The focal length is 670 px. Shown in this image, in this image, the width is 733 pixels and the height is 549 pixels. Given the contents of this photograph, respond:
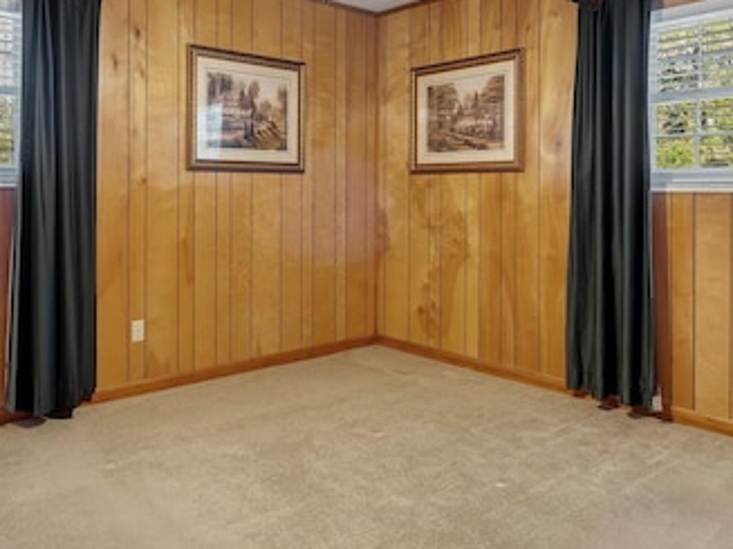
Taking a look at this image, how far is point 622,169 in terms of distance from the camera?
3560 mm

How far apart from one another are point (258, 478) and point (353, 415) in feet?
2.89

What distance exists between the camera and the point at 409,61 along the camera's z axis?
4810mm

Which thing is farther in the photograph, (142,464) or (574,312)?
(574,312)

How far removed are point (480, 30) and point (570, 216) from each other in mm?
1399

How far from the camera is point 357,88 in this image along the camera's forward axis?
4.91 metres

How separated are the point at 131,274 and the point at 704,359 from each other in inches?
121

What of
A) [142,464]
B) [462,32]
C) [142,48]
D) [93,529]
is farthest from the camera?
[462,32]

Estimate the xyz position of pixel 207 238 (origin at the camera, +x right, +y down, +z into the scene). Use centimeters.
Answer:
(-100, -23, 415)

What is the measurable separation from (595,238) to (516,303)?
2.54 ft

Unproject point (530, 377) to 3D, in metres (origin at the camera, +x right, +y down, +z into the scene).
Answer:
(0.98, 0.61, 4.28)

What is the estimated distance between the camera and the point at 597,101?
364cm

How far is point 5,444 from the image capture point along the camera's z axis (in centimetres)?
309

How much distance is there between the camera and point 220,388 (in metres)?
4.05

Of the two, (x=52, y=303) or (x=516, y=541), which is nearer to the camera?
(x=516, y=541)

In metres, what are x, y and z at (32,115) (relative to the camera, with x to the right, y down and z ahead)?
(-1.65, -0.79, 3.15)

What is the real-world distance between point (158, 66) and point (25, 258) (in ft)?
4.47

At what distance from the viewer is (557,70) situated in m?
3.98

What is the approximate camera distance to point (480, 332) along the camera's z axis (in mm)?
4555

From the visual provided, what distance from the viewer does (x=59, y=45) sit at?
10.5 feet

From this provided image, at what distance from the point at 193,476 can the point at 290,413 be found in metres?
0.87

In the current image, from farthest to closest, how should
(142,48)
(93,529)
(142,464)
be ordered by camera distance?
(142,48), (142,464), (93,529)

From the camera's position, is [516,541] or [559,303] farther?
[559,303]
